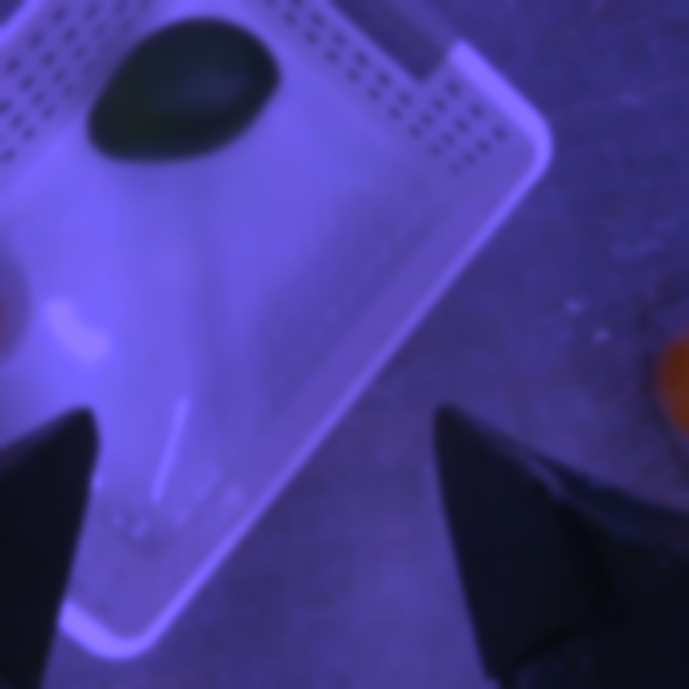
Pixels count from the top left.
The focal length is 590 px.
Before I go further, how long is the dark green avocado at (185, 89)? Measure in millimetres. About 87 millimeters
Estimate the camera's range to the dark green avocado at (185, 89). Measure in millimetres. About 267 millimeters
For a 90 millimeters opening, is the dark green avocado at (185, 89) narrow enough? Yes
